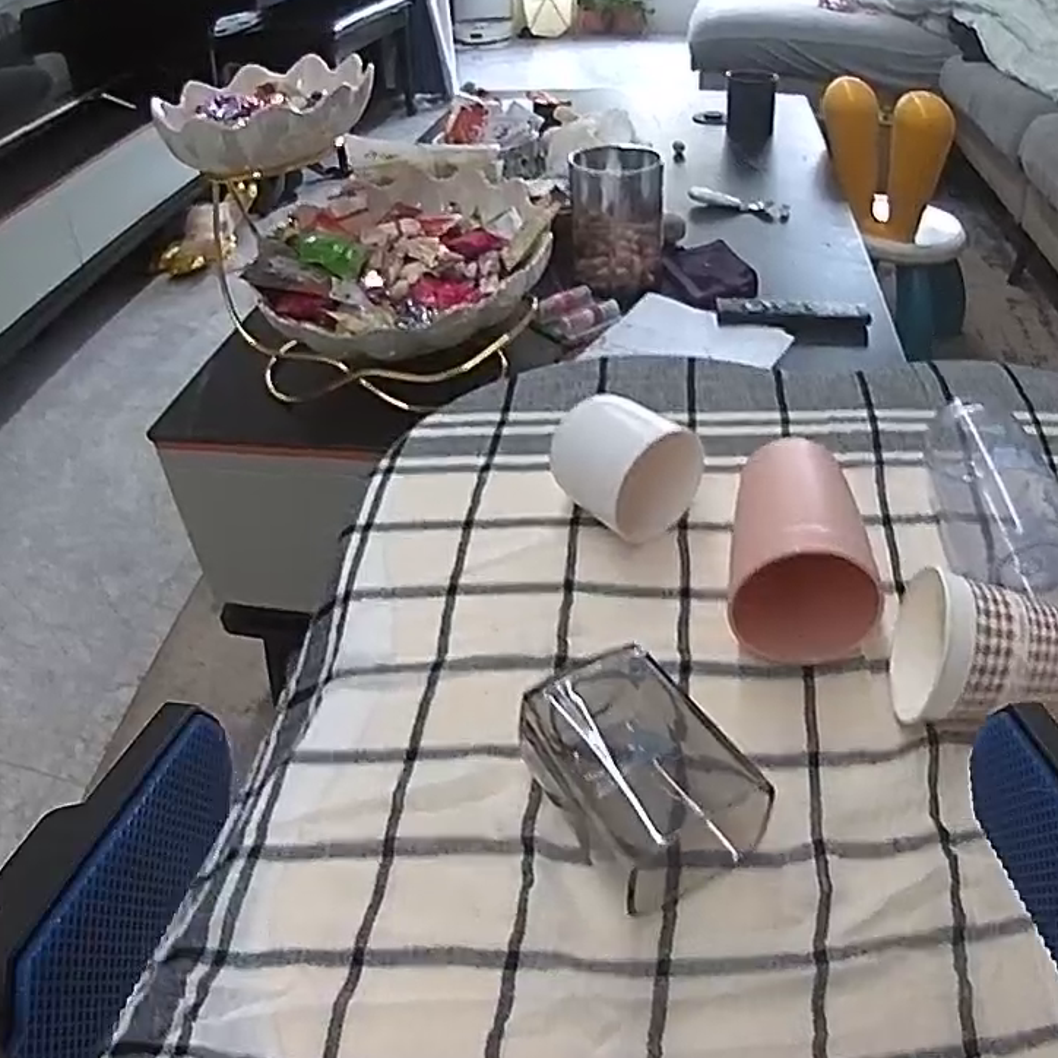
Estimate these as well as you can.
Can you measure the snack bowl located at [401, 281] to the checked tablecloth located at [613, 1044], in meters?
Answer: 0.642 m.
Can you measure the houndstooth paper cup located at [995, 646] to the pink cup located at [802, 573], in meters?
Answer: 0.102 m.
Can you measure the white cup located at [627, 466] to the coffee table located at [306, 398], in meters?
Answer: 0.437 m.
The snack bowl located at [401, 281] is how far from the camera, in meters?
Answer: 0.770 m.
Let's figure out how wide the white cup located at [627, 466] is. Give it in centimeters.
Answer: 8.7 cm.
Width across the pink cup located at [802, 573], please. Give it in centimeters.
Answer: 6.6 cm.
